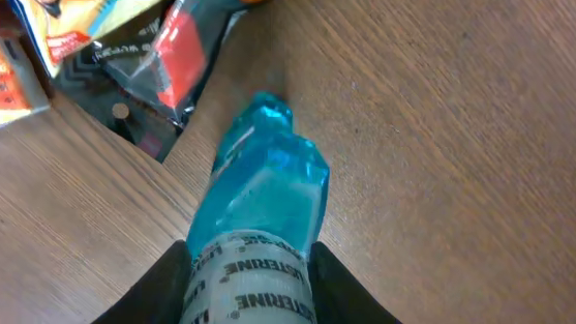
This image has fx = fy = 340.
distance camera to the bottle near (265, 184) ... 4.5 inches.
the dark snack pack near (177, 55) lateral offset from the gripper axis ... Left by 1.5 inches.
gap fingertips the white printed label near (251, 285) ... 0.8 inches.
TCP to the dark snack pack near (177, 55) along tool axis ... 4.6 inches.
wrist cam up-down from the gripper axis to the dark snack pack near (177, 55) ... Up by 1.4 inches.
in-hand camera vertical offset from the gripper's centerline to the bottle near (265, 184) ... Up by 0.3 inches.
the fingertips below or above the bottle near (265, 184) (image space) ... Below.
